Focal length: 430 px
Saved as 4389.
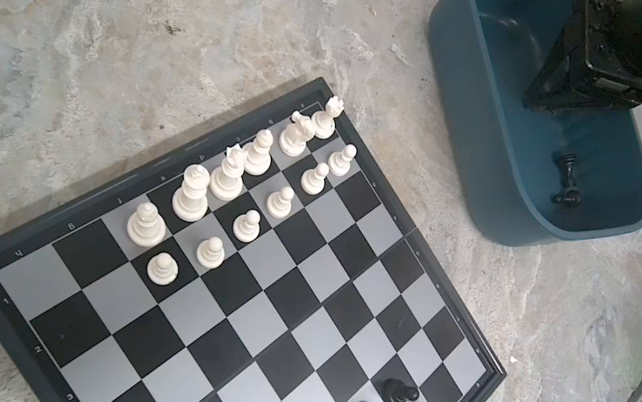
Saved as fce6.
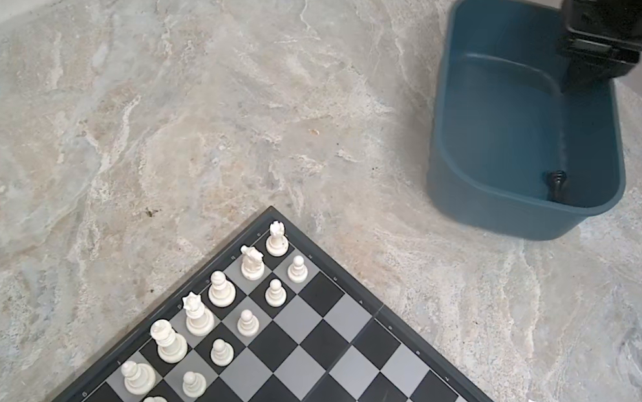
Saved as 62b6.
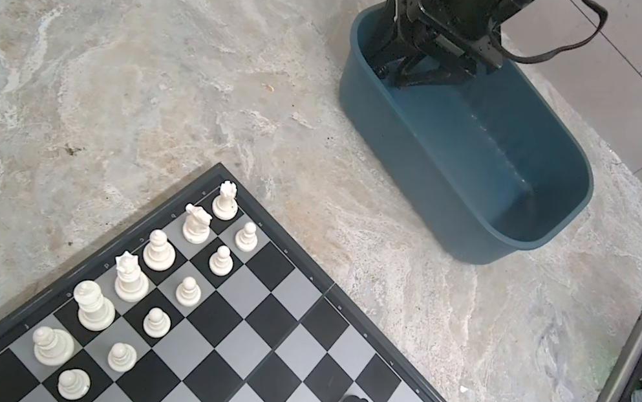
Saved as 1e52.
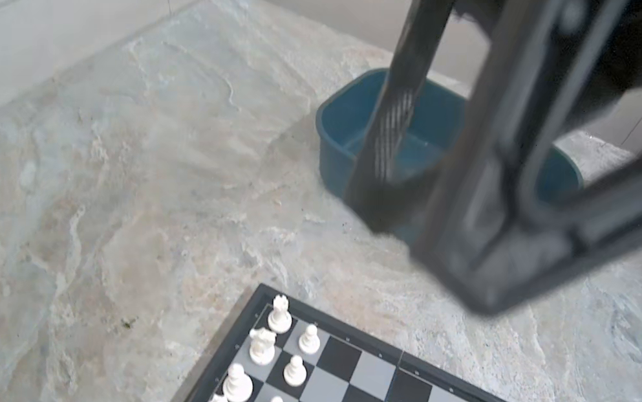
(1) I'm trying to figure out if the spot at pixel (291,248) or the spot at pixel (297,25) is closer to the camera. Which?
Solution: The spot at pixel (291,248), it seems.
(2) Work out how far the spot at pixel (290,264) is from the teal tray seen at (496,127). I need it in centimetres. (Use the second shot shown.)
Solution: That's roughly 27.9 centimetres.
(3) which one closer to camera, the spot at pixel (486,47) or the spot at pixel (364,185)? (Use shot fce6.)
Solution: The spot at pixel (364,185) is nearer the lens.
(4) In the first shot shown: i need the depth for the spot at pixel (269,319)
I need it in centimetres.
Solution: I'd estimate 25.8 centimetres.
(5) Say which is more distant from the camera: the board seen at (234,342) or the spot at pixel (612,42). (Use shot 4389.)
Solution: My answer is the spot at pixel (612,42).
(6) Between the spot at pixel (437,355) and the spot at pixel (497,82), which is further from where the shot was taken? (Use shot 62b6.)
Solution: It's the spot at pixel (497,82).
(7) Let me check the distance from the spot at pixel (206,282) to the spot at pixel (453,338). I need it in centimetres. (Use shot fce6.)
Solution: roughly 20.6 centimetres
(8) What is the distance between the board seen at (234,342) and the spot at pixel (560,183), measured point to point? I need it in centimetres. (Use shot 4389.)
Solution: The distance is about 35.7 centimetres.
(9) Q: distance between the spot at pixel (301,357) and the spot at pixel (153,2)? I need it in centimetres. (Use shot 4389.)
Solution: Roughly 25.1 centimetres.
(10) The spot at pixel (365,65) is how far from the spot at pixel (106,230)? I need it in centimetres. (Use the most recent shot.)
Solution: They're about 40.4 centimetres apart.
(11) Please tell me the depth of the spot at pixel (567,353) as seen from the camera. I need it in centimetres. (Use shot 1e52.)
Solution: About 36.3 centimetres.
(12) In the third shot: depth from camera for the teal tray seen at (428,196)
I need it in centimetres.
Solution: Roughly 39.4 centimetres from the viewpoint.
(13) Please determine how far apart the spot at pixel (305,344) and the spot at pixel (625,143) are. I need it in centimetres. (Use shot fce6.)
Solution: Close to 42.4 centimetres.
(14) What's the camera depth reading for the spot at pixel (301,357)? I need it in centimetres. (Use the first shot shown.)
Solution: Around 25.8 centimetres.
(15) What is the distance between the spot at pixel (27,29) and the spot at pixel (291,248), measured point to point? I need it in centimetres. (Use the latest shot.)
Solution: My estimate is 39.1 centimetres.
